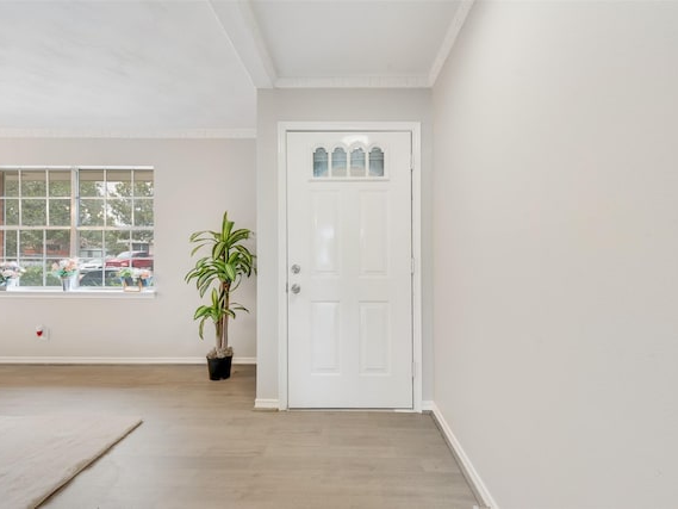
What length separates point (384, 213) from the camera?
9.17 ft

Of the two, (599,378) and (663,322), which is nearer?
(663,322)

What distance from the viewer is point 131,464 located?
2.15m

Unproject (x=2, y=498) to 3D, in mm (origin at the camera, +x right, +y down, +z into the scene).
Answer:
(-1592, 1159, 1805)

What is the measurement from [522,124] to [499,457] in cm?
135

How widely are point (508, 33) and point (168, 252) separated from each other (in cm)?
373

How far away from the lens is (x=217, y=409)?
288 centimetres

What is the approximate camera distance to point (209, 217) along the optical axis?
13.4 ft

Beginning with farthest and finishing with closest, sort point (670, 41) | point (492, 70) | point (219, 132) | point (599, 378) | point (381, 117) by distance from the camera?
point (219, 132), point (381, 117), point (492, 70), point (599, 378), point (670, 41)

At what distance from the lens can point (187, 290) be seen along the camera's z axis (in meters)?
4.08

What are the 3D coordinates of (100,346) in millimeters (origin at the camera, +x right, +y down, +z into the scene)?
(-2573, 993, 4086)

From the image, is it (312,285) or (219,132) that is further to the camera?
(219,132)

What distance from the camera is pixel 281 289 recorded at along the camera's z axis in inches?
111

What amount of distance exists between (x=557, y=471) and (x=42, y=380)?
14.0ft

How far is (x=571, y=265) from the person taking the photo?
105cm

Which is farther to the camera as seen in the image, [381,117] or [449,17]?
[381,117]

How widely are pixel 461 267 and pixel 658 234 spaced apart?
1.33 meters

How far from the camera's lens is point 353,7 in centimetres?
197

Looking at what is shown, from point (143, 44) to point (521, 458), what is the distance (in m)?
3.06

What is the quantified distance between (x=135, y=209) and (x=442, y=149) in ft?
11.4

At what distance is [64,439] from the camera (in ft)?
7.77

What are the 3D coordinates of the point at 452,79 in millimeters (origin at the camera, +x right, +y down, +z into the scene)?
(691, -1066, 2239)

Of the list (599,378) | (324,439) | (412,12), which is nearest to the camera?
(599,378)
